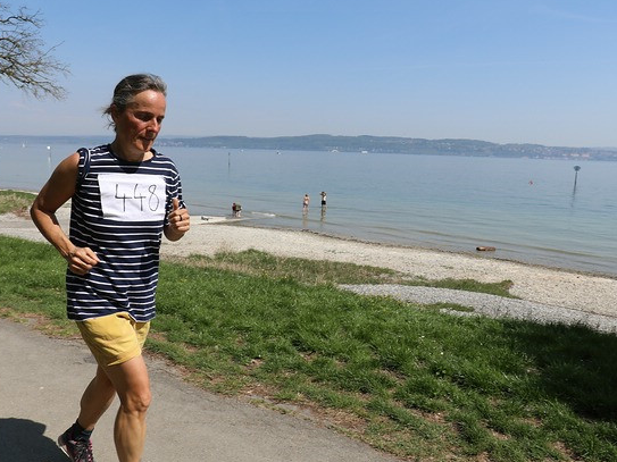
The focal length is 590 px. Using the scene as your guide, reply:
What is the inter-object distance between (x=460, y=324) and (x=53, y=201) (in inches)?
200

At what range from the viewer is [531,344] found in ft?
19.7

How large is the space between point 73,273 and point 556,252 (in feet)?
95.5

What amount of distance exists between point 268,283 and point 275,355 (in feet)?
11.6

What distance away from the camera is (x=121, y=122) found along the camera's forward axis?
2.87 meters

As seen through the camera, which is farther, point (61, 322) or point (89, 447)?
point (61, 322)

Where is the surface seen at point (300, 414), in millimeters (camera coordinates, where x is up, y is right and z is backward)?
(-1356, -63, -4298)

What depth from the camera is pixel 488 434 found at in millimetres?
4031

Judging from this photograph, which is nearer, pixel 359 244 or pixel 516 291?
pixel 516 291

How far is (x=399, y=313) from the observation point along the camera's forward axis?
277 inches

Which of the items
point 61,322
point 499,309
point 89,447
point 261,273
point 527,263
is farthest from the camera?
point 527,263

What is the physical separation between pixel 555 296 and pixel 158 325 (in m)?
13.5

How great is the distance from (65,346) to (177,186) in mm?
3073

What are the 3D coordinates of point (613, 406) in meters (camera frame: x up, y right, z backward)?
(-1.33, 2.29, -4.50)

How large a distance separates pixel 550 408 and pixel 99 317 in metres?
3.36

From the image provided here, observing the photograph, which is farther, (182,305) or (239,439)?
(182,305)

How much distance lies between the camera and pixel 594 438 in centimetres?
398

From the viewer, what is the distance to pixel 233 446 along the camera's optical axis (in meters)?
3.74

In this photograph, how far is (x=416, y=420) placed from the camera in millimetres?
4207

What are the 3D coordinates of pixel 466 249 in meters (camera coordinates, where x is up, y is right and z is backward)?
(-0.90, 7.43, -28.29)

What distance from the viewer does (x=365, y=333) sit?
592 cm

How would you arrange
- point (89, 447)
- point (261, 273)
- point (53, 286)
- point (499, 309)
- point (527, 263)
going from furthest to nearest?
1. point (527, 263)
2. point (261, 273)
3. point (499, 309)
4. point (53, 286)
5. point (89, 447)

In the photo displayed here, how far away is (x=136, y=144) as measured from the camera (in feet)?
9.37
